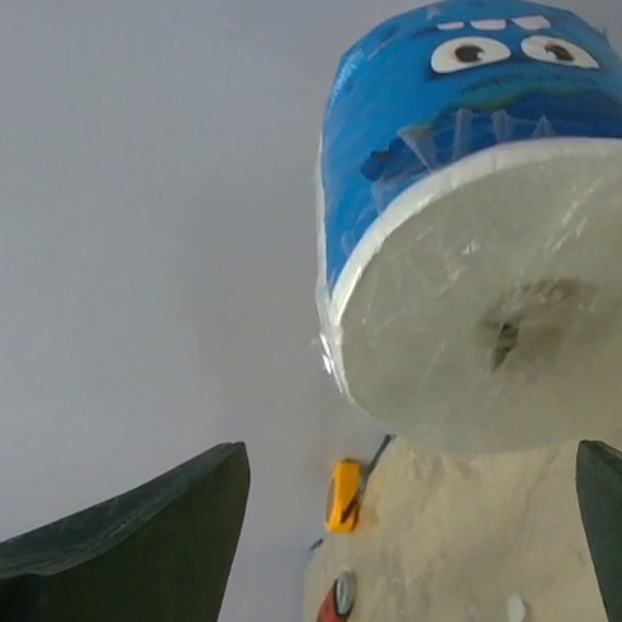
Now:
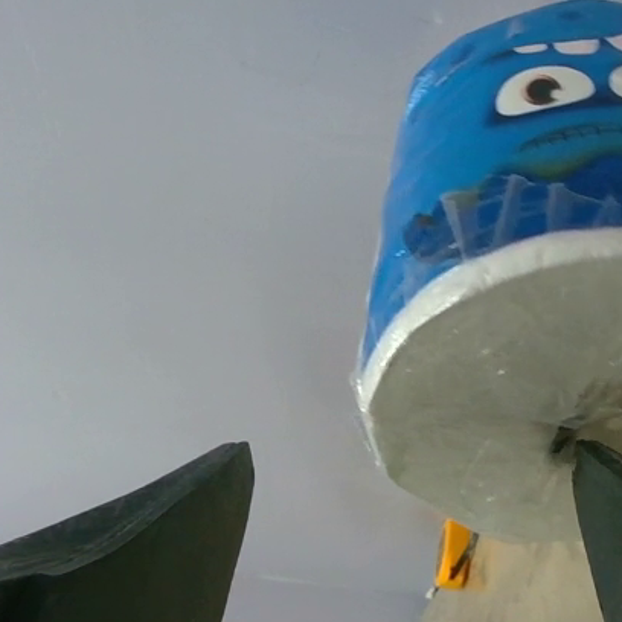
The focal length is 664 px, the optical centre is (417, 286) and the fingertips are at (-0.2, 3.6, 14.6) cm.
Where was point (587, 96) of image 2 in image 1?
[506, 57]
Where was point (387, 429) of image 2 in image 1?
[356, 339]
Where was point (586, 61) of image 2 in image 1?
[499, 34]
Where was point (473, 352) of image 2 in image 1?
[436, 254]
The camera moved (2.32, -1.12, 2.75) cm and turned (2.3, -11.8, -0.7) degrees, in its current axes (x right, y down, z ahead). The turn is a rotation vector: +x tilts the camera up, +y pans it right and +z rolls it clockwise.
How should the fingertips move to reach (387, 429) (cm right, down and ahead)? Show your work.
In image 1: (356, 339)
Lens distortion: small
With the camera's turn undone = (356, 339) rotated by (-2.3, 11.8, 0.7) degrees = (492, 366)
Disparity in x = 492 - 387 = 105 px
Pixels from centre = 492 - 417 = 75 px
Depth = (focal length * move right - pixels from centre * move ahead) / disparity = (664 * 2.32 - 75 * 2.75) / 105 = (1540.48 - 206.25) / 105 = 1334.23 / 105 = 12.7 cm
Right of the camera = (x - centre x) * depth / focal length = (387 - 417) * 12.7 / 664 = -0.6 cm
Down from the camera = (y - centre y) * depth / focal length = (429 - 286) * 12.7 / 664 = 2.7 cm
From the fingertips = (right, down, depth) - fingertips = (-0.6, 2.7, 12.7) - (-0.2, 3.6, 14.6) = (-0.4, -0.9, -1.9) cm
Between the fingers? no
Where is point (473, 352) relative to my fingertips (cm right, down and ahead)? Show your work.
In image 1: (436, 254)
Lens distortion: small
With the camera's turn undone = (436, 254) rotated by (-2.3, 11.8, 0.7) degrees = (576, 281)
Disparity in x = 576 - 473 = 103 px
Pixels from centre = 576 - 417 = 159 px
Depth = (focal length * move right - pixels from centre * move ahead) / disparity = (664 * 2.32 - 159 * 2.75) / 103 = (1540.48 - 437.25) / 103 = 1103.23 / 103 = 10.7 cm
Right of the camera = (x - centre x) * depth / focal length = (473 - 417) * 10.7 / 664 = 0.9 cm
Down from the camera = (y - centre y) * depth / focal length = (352 - 286) * 10.7 / 664 = 1.1 cm
From the fingertips = (right, down, depth) - fingertips = (0.9, 1.1, 10.7) - (-0.2, 3.6, 14.6) = (1.1, -2.5, -3.9) cm
Between the fingers? no
